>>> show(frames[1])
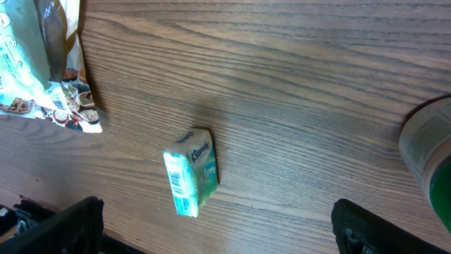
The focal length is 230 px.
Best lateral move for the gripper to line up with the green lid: right.
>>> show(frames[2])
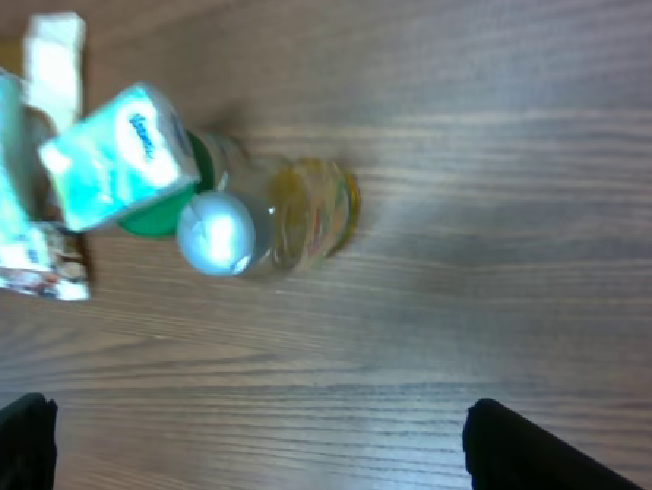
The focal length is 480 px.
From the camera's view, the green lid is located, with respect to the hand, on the left.
